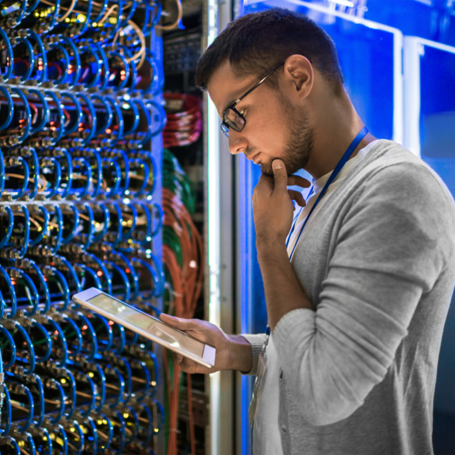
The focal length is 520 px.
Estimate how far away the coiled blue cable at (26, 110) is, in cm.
175.9
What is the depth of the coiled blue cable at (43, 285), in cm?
181.3
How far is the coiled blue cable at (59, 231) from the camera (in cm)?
186.5
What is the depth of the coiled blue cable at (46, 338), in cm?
183.7
